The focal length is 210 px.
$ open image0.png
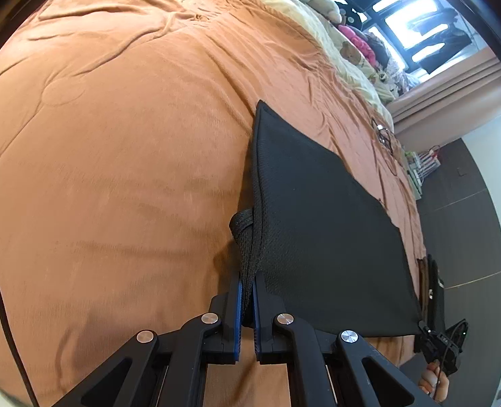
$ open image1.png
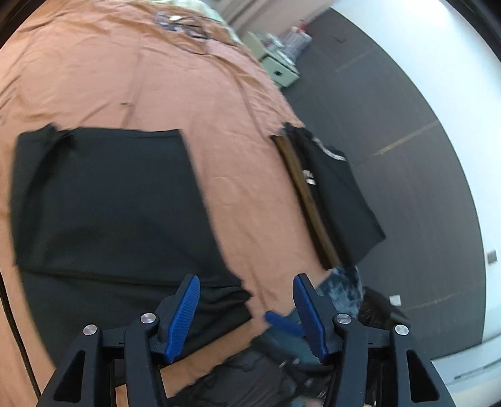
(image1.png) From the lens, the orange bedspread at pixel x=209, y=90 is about 44.7 cm away.
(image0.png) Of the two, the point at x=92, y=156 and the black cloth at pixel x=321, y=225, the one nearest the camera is the point at x=92, y=156.
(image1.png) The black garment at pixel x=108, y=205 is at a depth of 19.1 cm.
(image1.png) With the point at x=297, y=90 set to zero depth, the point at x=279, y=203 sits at -111.9 cm.
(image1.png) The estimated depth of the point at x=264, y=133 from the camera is 51.3 cm.
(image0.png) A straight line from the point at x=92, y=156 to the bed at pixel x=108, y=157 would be 1.4 cm long.
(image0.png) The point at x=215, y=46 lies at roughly 31.0 cm from the camera.
